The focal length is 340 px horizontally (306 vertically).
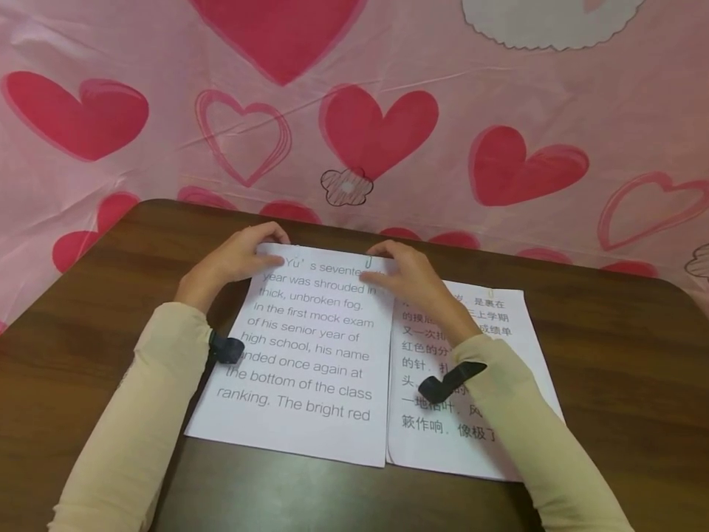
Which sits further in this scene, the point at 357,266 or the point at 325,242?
the point at 325,242

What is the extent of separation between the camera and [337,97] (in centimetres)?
45.1

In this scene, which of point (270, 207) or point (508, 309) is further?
point (270, 207)

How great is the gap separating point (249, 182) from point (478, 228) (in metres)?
0.405

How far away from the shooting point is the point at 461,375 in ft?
1.215

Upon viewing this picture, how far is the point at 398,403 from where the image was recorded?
1.345ft

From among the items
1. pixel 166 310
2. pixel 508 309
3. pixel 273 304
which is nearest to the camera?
pixel 166 310

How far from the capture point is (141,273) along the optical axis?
1.614 feet

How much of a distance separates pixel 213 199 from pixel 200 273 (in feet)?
0.893

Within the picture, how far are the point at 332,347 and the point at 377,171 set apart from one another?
0.304 metres

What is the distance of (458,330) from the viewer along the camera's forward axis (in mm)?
397

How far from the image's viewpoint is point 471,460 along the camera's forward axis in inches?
14.62

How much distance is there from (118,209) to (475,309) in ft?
2.010

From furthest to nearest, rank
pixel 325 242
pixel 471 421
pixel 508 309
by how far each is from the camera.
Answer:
pixel 325 242 > pixel 508 309 > pixel 471 421

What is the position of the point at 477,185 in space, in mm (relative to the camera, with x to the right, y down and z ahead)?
(190, -138, 539)

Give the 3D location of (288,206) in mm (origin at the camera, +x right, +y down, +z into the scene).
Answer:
(-119, -119, 611)

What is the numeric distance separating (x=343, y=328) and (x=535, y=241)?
1.281ft

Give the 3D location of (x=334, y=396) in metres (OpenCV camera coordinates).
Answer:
(-0.024, 0.171, 0.405)

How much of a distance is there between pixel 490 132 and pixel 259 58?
32.1 centimetres

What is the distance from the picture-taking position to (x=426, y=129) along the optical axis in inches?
18.80

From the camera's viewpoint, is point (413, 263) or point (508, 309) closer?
point (413, 263)

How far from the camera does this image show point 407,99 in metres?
0.447

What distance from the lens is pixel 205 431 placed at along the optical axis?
13.87 inches
